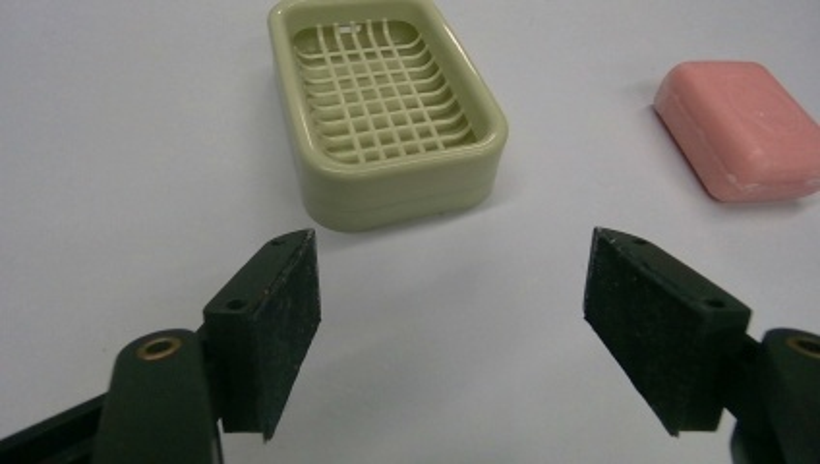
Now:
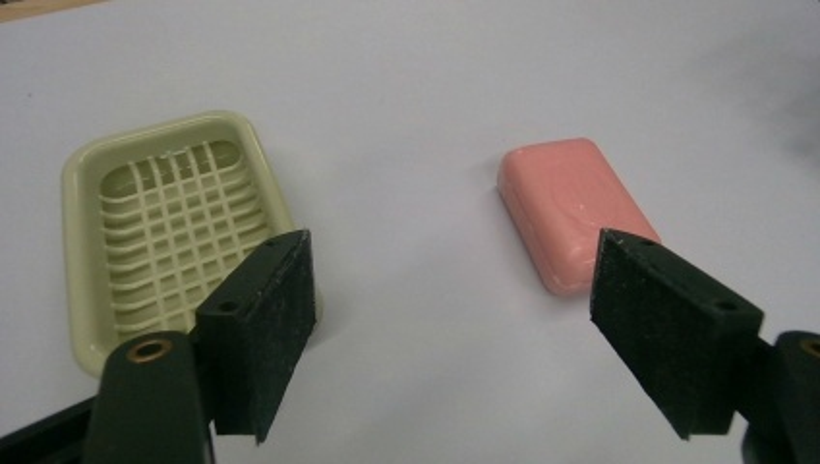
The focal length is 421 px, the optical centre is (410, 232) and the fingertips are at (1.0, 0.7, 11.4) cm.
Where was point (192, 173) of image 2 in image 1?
[371, 45]
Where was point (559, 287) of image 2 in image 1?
[733, 187]
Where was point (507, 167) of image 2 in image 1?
[673, 78]
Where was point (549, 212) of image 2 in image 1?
[726, 116]
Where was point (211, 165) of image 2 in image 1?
[388, 41]
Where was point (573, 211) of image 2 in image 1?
[752, 117]
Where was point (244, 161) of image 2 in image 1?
[425, 44]
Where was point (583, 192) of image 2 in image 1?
[761, 103]
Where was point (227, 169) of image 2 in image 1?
[403, 47]
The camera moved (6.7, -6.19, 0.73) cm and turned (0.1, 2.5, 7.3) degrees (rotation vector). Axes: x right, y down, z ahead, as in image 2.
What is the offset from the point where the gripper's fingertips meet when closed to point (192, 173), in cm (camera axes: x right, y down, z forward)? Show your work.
Match in image 1: (371, 45)
Lens distortion: small
With the camera's turn undone = (371, 45) rotated by (-0.1, -2.5, -7.3) degrees = (329, 52)
Parallax in x = 329 − 192 = 137 px
Pixels from centre = 329 − 410 = -81 px
Depth = (focal length × move right − pixels from centre × move ahead) / parallax = (421 × 6.7 − (-81) × 0.73) / 137 = (2820.7 − (-59.13)) / 137 = 2879.83 / 137 = 21.0 cm
Right of the camera = (x − centre x) × depth / focal length = (192 − 410) × 21.0 / 421 = -10.9 cm
Down from the camera = (y − centre y) × depth / focal length = (173 − 232) × 21.0 / 421 = -2.9 cm
From the fingertips = (right, down, depth) − fingertips = (-10.9, -2.9, 21.0) − (1.0, 0.7, 11.4) = (-11.9, -3.6, 9.6) cm
Between the fingers? no
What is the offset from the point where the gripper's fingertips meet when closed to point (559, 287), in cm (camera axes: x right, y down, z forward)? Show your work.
Match in image 1: (733, 187)
Lens distortion: small
With the camera's turn undone = (733, 187) rotated by (-0.1, -2.5, -7.3) degrees = (697, 151)
Parallax in x = 697 − 559 = 138 px
Pixels from centre = 697 − 410 = 287 px
Depth = (focal length × move right − pixels from centre × move ahead) / parallax = (421 × 6.7 − 287 × 0.73) / 138 = (2820.7 − 209.51) / 138 = 2611.19 / 138 = 18.9 cm
Right of the camera = (x − centre x) × depth / focal length = (559 − 410) × 18.9 / 421 = 6.7 cm
Down from the camera = (y − centre y) × depth / focal length = (287 − 232) × 18.9 / 421 = 2.5 cm
From the fingertips = (right, down, depth) − fingertips = (6.7, 2.5, 18.9) − (1.0, 0.7, 11.4) = (5.7, 1.8, 7.5) cm
Between the fingers? no
